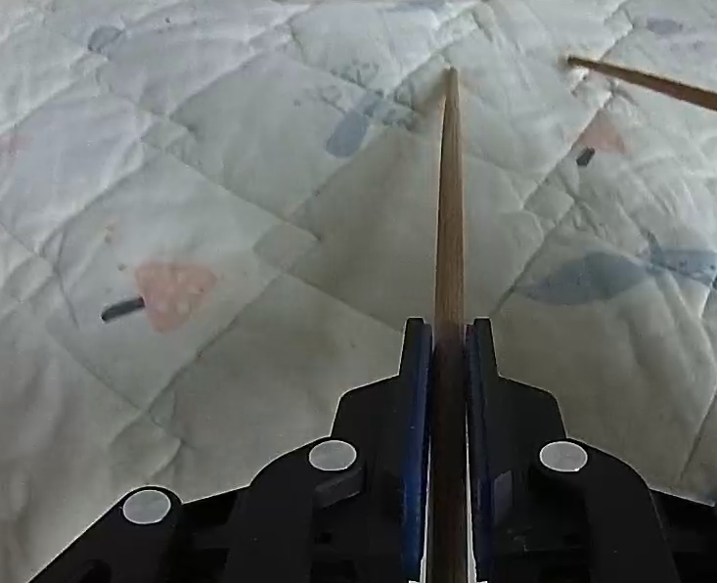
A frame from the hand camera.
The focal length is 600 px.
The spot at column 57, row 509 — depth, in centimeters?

14.6 centimeters.

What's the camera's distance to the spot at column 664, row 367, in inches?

6.8 inches, roughly.

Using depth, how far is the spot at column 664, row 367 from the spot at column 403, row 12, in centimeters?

roughly 21.6 centimeters

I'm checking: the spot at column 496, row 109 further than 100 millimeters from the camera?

yes

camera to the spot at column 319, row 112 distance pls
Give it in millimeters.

The depth is 237 millimeters.

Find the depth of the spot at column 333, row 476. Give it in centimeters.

I'd estimate 7.6 centimeters.

